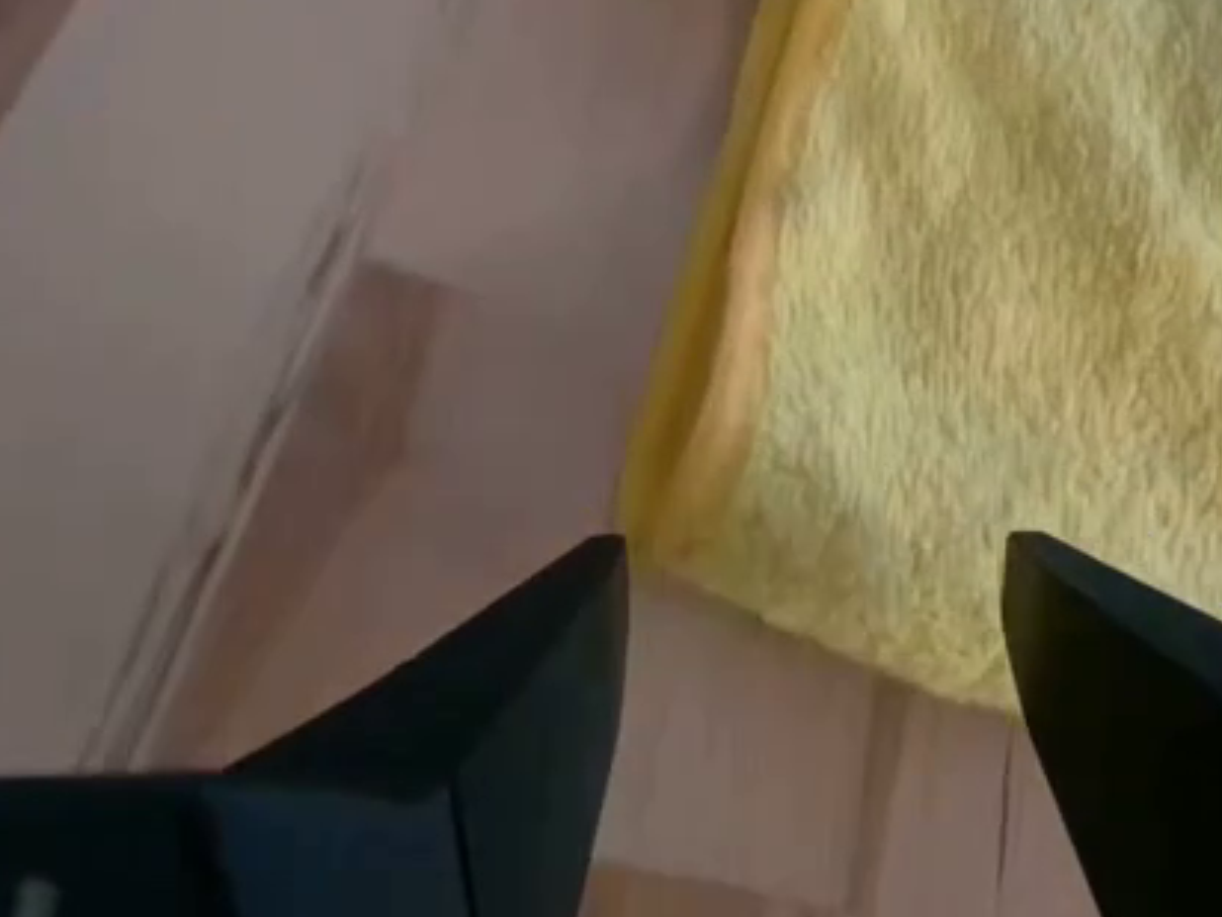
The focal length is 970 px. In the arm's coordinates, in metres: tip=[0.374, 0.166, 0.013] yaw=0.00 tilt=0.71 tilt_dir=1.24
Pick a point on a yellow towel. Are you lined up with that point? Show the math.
Yellow towel: at (1152, 289)
Where the gripper would land, going straight down: (766, 596)
Gap right in the image ≈ 0.070 m
Gap up in the image ≈ 0.055 m
Image right, in the arm's axes = (cos(yaw), sin(yaw)) = (cos(0.00), sin(0.00)) = (1.000, 0.000)
Image up, in the arm's axes = (-sin(yaw), cos(yaw)) = (0.000, 1.000)
Move = gap right × image right + gap up × image up = 0.070 × (1.000, 0.000) + 0.055 × (0.000, 1.000) = (0.070, 0.055) m
Target = tip + move = (0.374, 0.166) + (0.070, 0.055) = (0.444, 0.221) m
Distance to move = √(0.070² + 0.055²) = 0.089 m
Lined up (within 0.02 m)? 0.089 ≥ 0.02, so no
